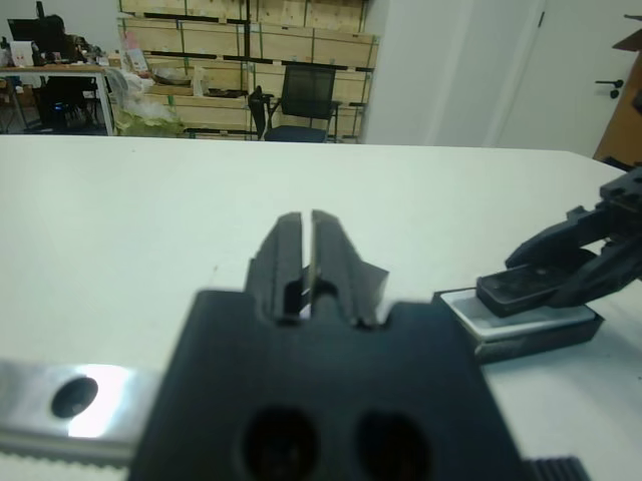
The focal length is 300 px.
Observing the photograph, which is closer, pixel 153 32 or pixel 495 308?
pixel 495 308

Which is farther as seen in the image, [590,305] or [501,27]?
[501,27]

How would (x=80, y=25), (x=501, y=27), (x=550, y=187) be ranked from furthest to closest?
(x=80, y=25)
(x=501, y=27)
(x=550, y=187)

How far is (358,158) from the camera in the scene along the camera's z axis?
0.58m

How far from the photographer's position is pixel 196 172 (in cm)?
46.2

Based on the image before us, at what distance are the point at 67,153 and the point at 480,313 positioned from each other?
644mm

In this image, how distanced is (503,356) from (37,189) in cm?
52.3

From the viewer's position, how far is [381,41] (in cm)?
208.6

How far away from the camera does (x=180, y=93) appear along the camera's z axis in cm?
231.5

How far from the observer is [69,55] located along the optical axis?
2.45m

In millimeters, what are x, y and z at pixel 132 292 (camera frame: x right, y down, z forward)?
(-129, 38, 224)

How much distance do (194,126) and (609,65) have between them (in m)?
2.76

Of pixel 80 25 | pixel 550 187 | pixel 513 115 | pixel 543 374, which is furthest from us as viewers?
pixel 80 25

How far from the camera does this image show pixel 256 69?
2276 millimetres

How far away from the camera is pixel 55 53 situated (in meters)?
2.41

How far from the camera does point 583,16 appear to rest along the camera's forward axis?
5.695 feet

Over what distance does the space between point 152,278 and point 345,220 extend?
207 millimetres

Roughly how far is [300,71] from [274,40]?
0.35 m

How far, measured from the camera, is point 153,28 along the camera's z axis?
2.24m

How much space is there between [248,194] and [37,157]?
390 millimetres

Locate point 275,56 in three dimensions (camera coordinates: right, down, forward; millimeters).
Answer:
(-212, -1403, 2233)

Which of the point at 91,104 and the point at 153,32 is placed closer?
the point at 153,32

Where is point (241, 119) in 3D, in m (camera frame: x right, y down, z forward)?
(-0.496, -0.980, 2.364)
